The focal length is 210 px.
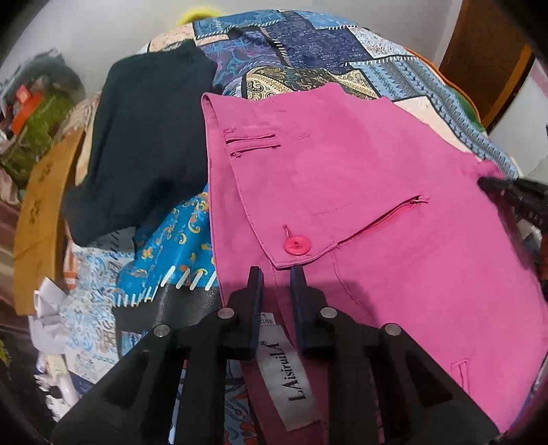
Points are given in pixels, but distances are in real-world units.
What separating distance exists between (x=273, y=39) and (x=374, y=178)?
0.438 meters

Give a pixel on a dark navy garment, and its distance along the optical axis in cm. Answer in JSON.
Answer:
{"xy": [144, 137], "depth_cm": 18.9}

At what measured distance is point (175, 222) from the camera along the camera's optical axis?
6.86 inches

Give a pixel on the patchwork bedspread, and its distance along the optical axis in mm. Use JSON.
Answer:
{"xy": [308, 45], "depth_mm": 358}

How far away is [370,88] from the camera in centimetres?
30.1

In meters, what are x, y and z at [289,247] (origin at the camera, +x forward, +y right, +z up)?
(0.120, 0.008, -0.016)

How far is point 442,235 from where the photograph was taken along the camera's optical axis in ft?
0.410

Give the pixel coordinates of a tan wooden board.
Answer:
[38, 219]

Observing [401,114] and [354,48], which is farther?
[354,48]

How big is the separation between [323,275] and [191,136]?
0.522ft

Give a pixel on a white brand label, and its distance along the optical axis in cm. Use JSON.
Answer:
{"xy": [291, 373], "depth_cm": 7.7}

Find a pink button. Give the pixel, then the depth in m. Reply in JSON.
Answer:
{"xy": [296, 245], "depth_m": 0.121}

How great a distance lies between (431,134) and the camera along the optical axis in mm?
225

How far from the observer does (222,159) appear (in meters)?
0.148

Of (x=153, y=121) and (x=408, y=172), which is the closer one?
(x=408, y=172)

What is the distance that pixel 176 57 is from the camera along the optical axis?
238 millimetres

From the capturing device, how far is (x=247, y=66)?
0.933ft

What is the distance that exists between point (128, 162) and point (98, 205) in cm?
6.7

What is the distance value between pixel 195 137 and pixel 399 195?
180 millimetres

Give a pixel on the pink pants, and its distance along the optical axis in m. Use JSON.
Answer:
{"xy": [394, 205], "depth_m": 0.138}

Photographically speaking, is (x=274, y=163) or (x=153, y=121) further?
(x=153, y=121)

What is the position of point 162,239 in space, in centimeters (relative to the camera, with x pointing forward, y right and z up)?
(17.3, -10.3, -1.8)

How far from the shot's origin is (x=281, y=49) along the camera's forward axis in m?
0.353
